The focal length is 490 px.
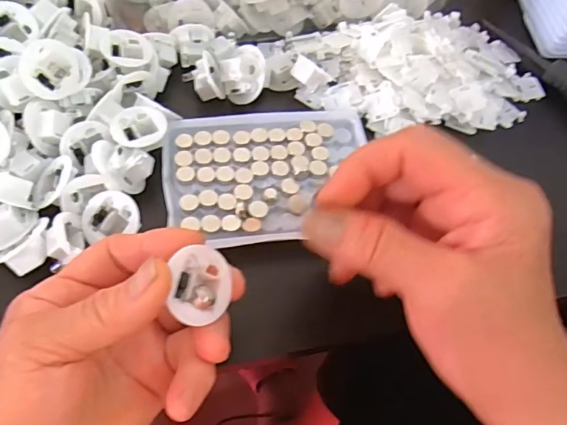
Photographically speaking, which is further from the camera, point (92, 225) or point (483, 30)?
point (483, 30)

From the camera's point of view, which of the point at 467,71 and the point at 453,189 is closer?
the point at 453,189

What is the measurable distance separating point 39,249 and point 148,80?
129mm

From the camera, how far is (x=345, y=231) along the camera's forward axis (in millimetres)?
208

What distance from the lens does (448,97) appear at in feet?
1.123

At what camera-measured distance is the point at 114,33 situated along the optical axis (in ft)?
1.040

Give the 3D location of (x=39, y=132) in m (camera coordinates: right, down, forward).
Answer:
(-0.143, -0.047, 0.283)

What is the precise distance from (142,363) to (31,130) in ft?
0.518

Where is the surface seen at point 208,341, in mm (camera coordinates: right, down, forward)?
(-31, 54, 204)

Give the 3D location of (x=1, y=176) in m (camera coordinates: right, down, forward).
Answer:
(-0.156, -0.020, 0.267)

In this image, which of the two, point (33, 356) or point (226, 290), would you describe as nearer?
point (33, 356)

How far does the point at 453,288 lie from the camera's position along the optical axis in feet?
0.589

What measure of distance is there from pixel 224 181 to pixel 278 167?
0.035 m

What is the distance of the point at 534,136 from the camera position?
1.246ft

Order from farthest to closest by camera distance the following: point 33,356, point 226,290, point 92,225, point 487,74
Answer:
point 487,74
point 92,225
point 226,290
point 33,356

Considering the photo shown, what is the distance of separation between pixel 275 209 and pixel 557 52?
262 millimetres

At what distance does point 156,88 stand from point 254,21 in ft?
0.297

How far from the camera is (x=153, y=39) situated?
0.328 meters

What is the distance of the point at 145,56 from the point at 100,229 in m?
0.121

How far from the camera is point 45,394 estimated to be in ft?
0.582

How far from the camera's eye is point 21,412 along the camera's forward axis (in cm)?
17.5

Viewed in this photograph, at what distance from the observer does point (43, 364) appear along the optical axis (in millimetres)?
180

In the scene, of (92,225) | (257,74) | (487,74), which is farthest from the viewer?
(487,74)
